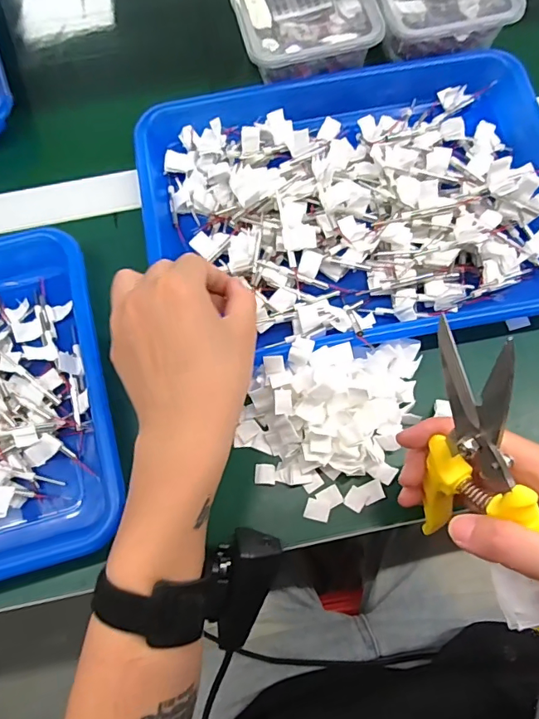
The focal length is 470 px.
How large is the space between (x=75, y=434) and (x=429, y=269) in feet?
0.94

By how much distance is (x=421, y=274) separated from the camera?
353 mm

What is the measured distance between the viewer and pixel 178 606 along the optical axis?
237mm

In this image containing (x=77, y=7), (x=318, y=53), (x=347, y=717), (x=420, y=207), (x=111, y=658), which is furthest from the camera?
(x=77, y=7)

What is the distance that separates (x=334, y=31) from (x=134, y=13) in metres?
0.22

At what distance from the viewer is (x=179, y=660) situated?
0.25 metres

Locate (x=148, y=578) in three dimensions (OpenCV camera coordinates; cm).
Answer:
(-6.3, 11.5, 23.9)

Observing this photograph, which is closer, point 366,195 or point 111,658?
point 111,658

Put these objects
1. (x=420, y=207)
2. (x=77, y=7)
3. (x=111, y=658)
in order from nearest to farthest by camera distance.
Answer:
(x=111, y=658), (x=420, y=207), (x=77, y=7)

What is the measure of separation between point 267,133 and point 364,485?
0.29 m

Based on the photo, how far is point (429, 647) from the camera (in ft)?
1.34

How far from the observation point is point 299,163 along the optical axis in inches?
15.64

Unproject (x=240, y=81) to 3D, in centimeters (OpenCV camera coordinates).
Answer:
(-2.7, -27.7, 51.0)

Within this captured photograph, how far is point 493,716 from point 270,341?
0.976 feet

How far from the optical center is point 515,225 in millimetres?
372

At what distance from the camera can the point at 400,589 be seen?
1.622ft

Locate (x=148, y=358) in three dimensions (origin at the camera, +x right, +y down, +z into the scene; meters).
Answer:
(-0.063, 0.001, 0.253)

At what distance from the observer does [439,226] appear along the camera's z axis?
359 millimetres

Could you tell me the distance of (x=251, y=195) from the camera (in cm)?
36.1

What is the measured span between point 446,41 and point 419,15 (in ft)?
0.13

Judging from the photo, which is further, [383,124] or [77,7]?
[77,7]

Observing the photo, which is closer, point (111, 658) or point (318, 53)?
point (111, 658)

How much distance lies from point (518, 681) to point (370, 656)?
0.13 metres
